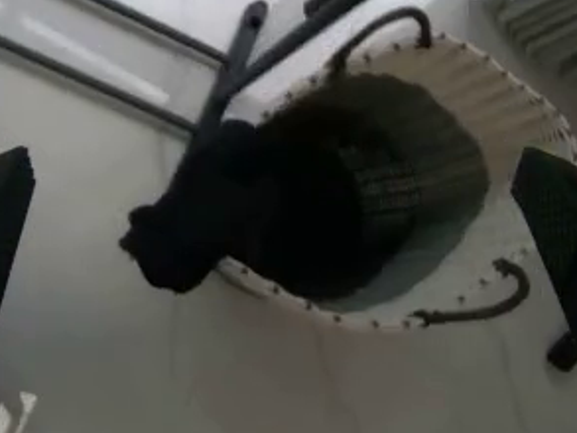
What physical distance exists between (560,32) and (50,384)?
1212 millimetres

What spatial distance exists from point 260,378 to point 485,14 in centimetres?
92.0

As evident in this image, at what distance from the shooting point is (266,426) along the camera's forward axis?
4.010 feet

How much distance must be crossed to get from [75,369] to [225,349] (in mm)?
274

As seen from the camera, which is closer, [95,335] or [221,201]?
[221,201]

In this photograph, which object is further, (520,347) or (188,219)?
(520,347)

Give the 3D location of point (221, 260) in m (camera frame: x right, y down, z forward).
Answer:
(-0.079, 0.049, 0.723)

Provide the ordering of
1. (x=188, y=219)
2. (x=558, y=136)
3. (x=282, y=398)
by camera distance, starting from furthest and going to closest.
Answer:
(x=282, y=398) → (x=558, y=136) → (x=188, y=219)

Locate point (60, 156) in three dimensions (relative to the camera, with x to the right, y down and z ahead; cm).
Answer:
(-41.1, -10.8, 109.6)

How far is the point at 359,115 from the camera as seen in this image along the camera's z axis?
3.671 feet

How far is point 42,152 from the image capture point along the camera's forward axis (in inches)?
42.33

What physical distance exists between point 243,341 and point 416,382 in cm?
38.5

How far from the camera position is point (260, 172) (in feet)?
2.484

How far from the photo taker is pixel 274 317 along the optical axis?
123.3cm

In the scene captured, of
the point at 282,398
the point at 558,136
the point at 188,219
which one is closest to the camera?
the point at 188,219

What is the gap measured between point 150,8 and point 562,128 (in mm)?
723

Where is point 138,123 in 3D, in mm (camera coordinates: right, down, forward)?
(-280, -174, 1147)

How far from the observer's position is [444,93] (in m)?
0.972

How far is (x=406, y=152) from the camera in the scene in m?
1.152

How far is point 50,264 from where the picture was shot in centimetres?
108.1

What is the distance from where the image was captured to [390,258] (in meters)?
1.147

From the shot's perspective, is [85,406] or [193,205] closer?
[193,205]

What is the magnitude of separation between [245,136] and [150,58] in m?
0.503
